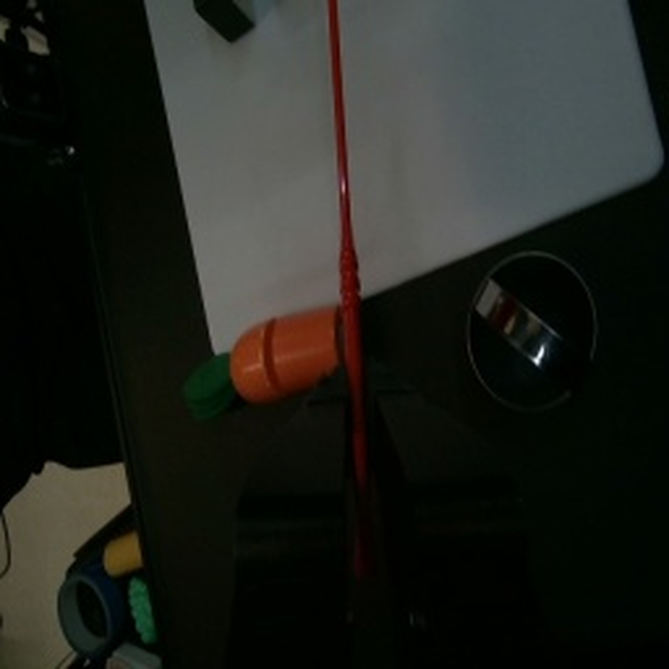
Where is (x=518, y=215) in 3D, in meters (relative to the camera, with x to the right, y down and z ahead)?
(0.094, -0.047, 0.211)

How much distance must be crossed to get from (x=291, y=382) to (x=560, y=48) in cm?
19.0

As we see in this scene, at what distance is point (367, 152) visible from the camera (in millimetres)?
241

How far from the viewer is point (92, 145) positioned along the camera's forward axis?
13.12 inches

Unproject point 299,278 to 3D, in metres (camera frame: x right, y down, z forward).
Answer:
(-0.024, -0.028, 0.262)

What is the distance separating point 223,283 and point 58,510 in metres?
1.614

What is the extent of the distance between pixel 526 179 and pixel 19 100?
0.364 m

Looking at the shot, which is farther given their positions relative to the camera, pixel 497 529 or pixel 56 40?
pixel 56 40

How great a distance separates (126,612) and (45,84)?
1.524 feet

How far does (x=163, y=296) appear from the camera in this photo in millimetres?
309

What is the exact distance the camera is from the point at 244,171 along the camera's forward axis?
0.903 feet

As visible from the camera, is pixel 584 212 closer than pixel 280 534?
No

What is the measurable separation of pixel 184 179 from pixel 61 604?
51.8 centimetres

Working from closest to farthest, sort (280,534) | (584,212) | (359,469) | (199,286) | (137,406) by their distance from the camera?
(280,534), (359,469), (584,212), (199,286), (137,406)

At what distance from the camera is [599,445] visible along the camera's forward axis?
0.203m

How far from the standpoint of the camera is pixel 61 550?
1.493 metres

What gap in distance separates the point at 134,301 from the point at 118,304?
0.018 m

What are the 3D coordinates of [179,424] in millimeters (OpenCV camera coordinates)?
(-119, 50, 307)

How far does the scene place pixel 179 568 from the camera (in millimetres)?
313

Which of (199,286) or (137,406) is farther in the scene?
(137,406)

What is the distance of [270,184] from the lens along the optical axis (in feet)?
0.878

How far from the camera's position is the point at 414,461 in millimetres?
83

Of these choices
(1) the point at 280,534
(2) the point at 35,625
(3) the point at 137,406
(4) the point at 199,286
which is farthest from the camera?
(2) the point at 35,625
